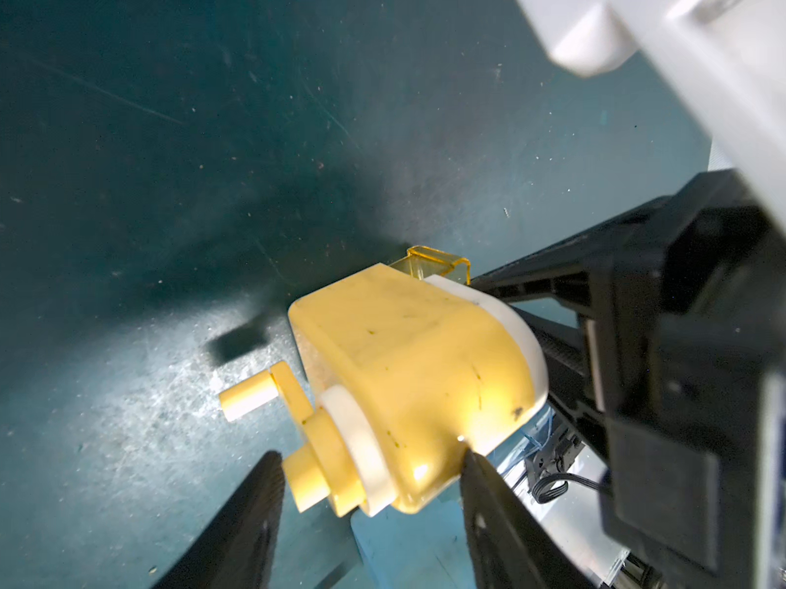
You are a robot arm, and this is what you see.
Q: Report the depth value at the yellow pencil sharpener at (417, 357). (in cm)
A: 9.2cm
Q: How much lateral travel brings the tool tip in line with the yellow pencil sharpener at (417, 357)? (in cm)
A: right 1.2cm
